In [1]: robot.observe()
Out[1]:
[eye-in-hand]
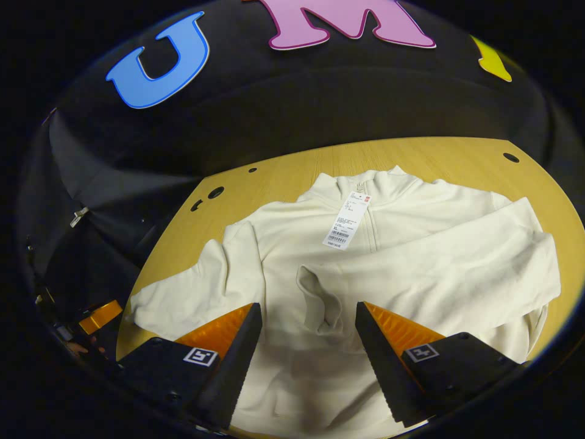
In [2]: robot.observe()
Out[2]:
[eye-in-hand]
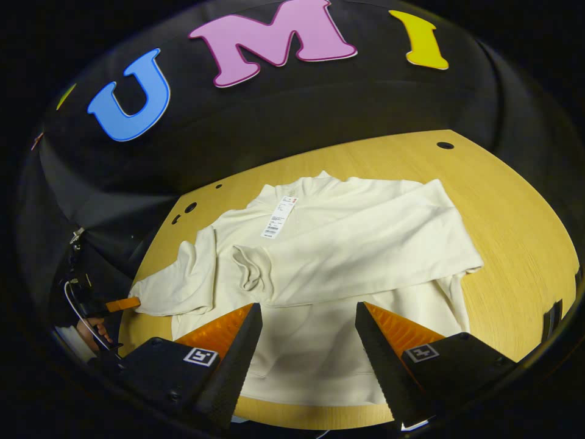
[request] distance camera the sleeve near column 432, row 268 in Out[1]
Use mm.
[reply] 183
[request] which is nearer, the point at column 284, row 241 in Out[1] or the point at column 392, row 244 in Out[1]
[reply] point at column 392, row 244 in Out[1]
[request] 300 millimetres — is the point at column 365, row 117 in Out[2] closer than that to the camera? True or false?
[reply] false
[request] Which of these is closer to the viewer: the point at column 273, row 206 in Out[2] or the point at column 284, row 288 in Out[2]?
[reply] point at column 284, row 288 in Out[2]
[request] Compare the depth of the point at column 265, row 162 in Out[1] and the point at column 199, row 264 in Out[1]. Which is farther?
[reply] point at column 265, row 162 in Out[1]
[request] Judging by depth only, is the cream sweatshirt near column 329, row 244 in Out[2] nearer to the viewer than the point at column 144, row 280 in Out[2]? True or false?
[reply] true
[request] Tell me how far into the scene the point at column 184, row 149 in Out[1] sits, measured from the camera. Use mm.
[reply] 492
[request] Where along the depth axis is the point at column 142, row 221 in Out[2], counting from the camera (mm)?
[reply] 694
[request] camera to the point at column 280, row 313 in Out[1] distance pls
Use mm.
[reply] 212
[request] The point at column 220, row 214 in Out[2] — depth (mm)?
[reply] 511
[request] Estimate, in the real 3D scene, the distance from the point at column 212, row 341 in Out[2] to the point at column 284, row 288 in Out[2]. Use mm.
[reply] 196
